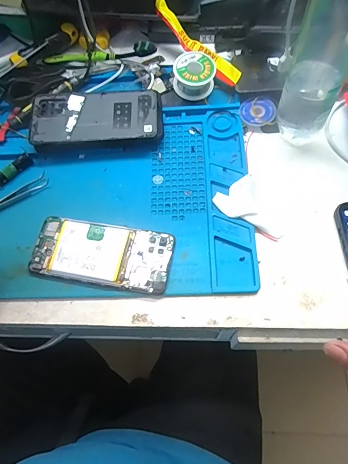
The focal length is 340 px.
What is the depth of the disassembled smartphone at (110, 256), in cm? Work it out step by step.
Edges: (36, 243), (169, 266)
Real size parallel to the image plane ~ 15.2 cm
Size in the image = sqrt((169 - 36)**2 + (266 - 243)**2) = 135 px
Distance from the camera = focal length * real size / size in the image = 340 * 15.2 / 135 = 38.3 cm
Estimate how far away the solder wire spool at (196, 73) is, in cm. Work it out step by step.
Edges: (193, 51), (193, 101)
Real size parallel to the image plane ~ 6.6 cm
Size in the image = 101 - 51 = 50 px
Distance from the camera = focal length * real size / size in the image = 340 * 6.6 / 50 = 44.9 cm
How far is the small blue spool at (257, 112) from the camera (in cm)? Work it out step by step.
Edges: (238, 112), (276, 112)
Real size parallel to the image plane ~ 4.9 cm
Size in the image = 276 - 238 = 38 px
Distance from the camera = focal length * real size / size in the image = 340 * 4.9 / 38 = 43.8 cm
